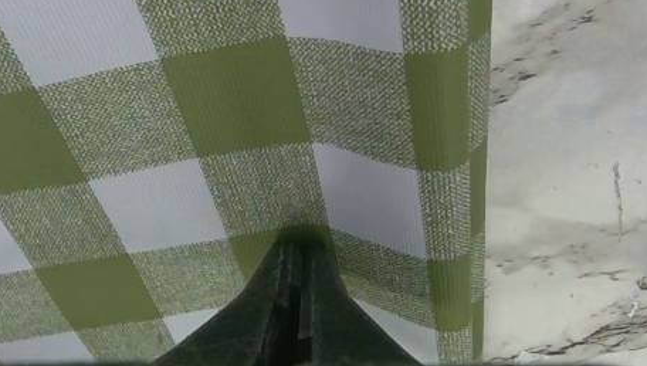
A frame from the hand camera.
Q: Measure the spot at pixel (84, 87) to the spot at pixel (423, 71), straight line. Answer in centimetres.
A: Approximately 6.6 centimetres.
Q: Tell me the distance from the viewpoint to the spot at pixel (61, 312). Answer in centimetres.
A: Approximately 16.2 centimetres.
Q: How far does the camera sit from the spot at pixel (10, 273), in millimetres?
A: Approximately 153 millimetres.
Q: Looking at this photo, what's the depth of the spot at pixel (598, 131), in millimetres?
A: Approximately 131 millimetres.
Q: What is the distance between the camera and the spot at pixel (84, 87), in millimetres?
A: Approximately 121 millimetres.
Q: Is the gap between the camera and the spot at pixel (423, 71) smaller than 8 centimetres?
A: No.
